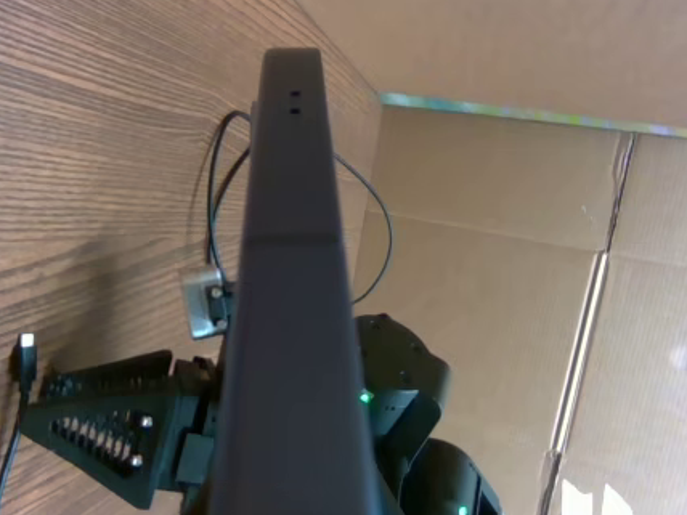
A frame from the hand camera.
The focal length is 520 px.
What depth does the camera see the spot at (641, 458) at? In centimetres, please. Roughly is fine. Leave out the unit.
96
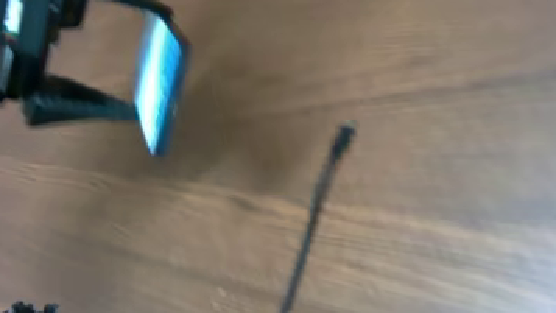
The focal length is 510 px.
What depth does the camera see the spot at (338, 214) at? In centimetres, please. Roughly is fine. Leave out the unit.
37
